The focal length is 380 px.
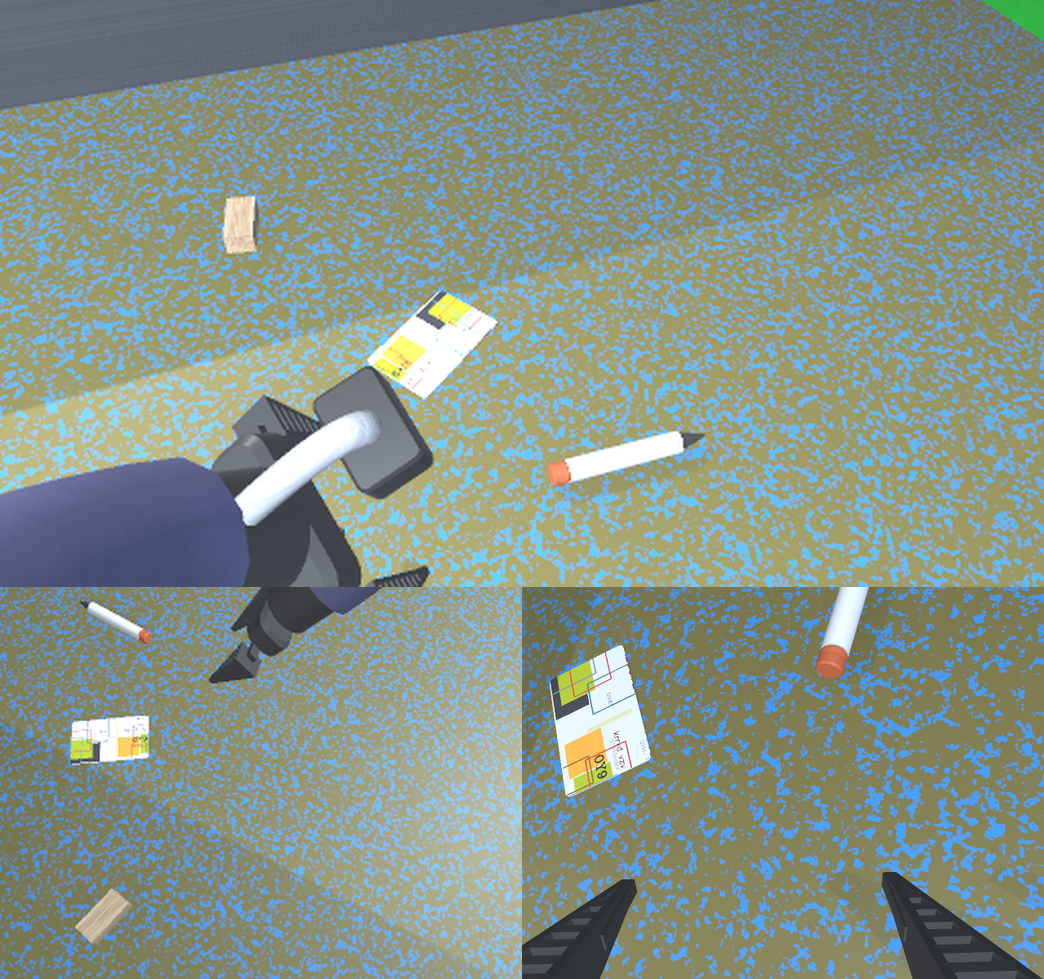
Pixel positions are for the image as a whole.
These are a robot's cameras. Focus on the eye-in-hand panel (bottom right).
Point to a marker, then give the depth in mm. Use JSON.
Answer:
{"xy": [841, 632], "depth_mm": 186}

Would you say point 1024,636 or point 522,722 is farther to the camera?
point 522,722

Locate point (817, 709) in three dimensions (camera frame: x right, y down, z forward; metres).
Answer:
(0.018, -0.037, 0.192)

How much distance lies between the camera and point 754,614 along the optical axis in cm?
22.2

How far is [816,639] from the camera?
0.21 m

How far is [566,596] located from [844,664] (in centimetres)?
21.2

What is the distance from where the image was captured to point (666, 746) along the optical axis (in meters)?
0.21

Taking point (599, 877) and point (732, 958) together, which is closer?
point (732, 958)

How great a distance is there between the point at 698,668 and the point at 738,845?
4.21 inches

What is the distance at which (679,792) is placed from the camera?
0.642ft

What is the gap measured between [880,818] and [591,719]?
0.17m

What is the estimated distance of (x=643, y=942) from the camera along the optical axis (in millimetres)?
175

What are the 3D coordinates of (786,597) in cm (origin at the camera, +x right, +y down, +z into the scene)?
(0.2, -10.7, 22.0)

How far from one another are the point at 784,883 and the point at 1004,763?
0.11 m

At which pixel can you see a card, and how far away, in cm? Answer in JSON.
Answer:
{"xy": [598, 722], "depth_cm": 22.2}

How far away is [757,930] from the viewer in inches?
6.50

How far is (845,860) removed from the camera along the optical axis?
0.544ft

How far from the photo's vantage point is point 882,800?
0.558 ft
